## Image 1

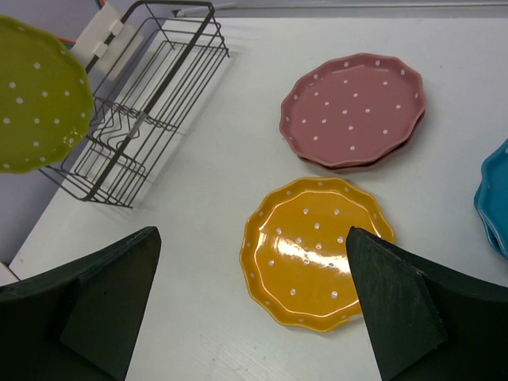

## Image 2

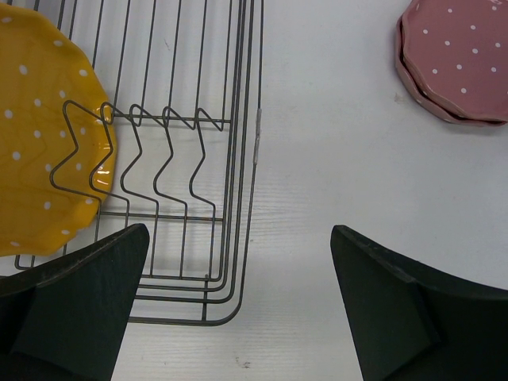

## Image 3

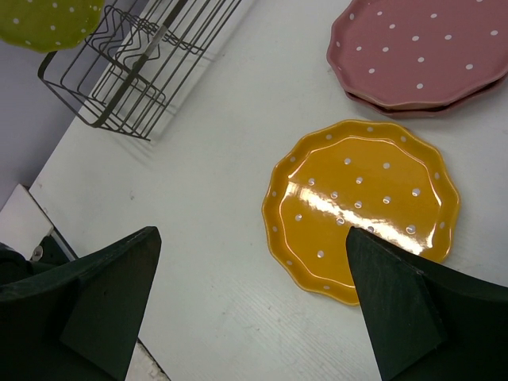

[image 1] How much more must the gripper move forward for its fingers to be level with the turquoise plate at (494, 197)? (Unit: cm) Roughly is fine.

12 cm

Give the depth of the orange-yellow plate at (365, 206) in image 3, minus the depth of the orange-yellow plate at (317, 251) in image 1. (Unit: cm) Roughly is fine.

-7 cm

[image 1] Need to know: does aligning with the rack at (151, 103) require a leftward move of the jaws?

Yes

